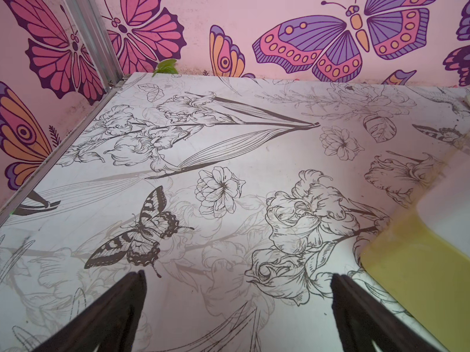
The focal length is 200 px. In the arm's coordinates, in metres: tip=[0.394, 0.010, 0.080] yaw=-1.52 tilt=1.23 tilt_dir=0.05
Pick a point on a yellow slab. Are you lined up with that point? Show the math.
Yellow slab: at (466, 306)
Going straight down, the gripper lands at: (238, 315)
Offset right in the image ~ 0.131 m
Offset up in the image ~ -0.004 m
Image right, in the arm's axes = (cos(yaw), sin(yaw)) = (cos(-1.52), sin(-1.52)) = (0.051, -0.999)
Image up, in the arm's axes = (-sin(yaw), cos(yaw)) = (0.999, 0.051)
Move = offset right * image right + offset up * image up = 0.131 * (0.051, -0.999) + (-0.004) * (0.999, 0.051) = (0.003, -0.131) m
Target = tip + move = (0.394, 0.010) + (0.003, -0.131) = (0.397, -0.121) m
Length of the move = sqrt(0.003**2 + (-0.131)**2) = 0.131 m
Lined up (within 0.02 m)? 0.131 >= 0.02, so no
